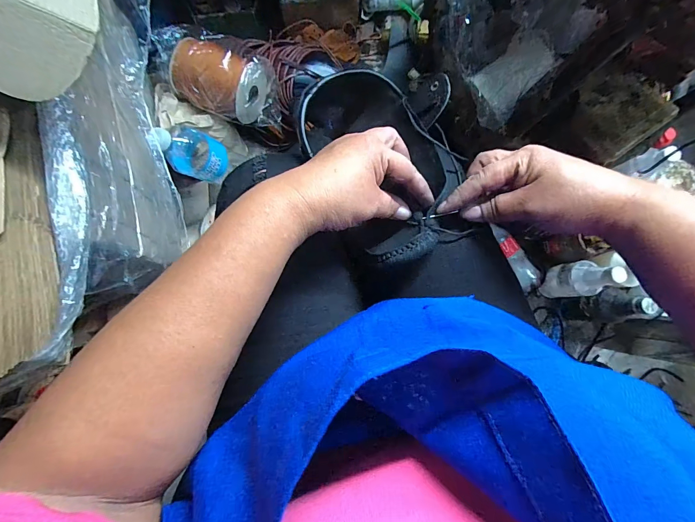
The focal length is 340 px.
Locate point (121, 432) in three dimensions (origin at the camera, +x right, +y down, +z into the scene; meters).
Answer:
(-0.108, 0.082, 0.162)

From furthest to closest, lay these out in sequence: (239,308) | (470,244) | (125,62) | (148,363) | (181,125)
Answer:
(181,125)
(125,62)
(470,244)
(239,308)
(148,363)

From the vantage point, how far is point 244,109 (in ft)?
2.005

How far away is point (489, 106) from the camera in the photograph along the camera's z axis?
0.447 metres

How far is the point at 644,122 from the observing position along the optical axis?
454mm

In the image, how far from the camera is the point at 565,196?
0.809ft

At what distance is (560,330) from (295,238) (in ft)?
2.449

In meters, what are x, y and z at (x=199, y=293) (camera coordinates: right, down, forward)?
(-0.083, 0.018, 0.190)

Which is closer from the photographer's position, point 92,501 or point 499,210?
point 92,501

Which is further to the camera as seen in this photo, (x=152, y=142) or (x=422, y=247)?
(x=152, y=142)

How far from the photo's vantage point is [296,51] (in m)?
0.677

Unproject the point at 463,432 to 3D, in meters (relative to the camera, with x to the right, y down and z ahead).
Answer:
(0.047, 0.070, 0.138)

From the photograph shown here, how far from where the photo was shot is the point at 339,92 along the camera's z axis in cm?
36.6

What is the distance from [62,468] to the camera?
150mm

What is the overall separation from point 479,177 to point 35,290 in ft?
1.263

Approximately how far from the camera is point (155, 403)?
0.169 meters

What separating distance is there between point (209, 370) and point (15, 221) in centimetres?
23.7

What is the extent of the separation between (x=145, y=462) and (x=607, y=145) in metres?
0.595

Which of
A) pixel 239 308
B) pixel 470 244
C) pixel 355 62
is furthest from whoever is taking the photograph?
pixel 355 62

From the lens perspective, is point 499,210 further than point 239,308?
Yes

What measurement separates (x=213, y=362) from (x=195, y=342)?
0.71 inches

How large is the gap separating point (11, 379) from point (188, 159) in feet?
1.437

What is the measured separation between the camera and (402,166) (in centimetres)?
26.5
